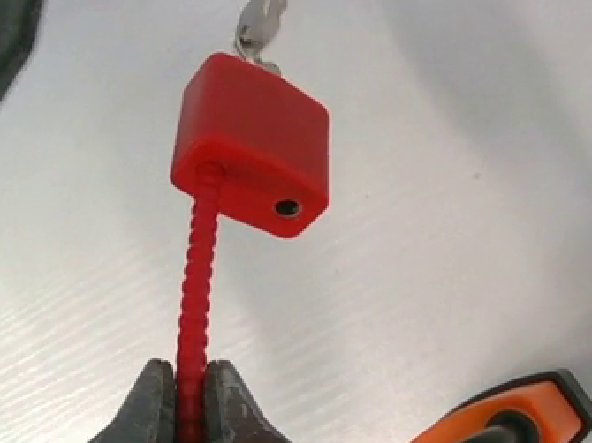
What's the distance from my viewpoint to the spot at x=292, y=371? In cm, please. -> about 23.7 cm
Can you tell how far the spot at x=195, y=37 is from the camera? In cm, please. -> about 26.6 cm
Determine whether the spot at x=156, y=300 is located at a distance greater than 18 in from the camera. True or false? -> false
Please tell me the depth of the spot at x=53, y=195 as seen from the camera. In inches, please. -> about 11.6 in
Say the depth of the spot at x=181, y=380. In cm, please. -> about 12.4 cm
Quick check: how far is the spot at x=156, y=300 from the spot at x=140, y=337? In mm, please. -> about 15 mm
